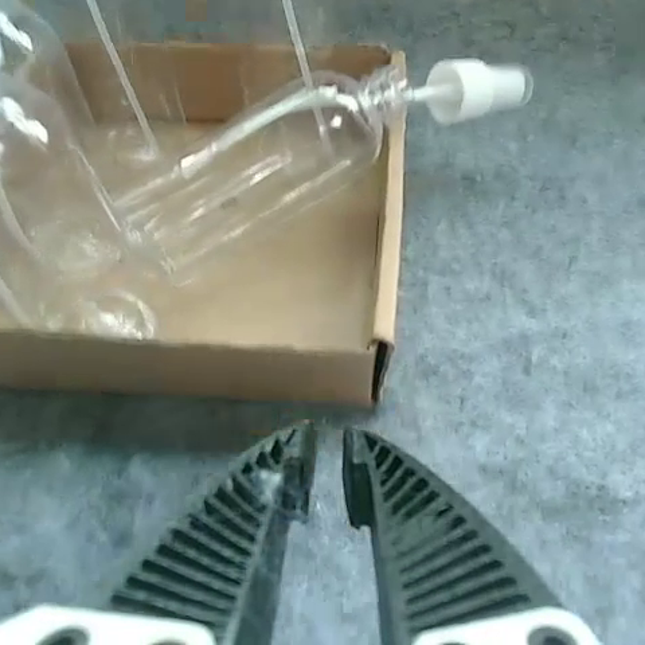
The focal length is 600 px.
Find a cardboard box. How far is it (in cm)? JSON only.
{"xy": [296, 325], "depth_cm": 21.7}
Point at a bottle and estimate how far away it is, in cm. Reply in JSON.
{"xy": [247, 178], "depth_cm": 26.4}
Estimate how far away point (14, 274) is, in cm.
22.6
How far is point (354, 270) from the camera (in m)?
0.233
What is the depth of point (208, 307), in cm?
22.1
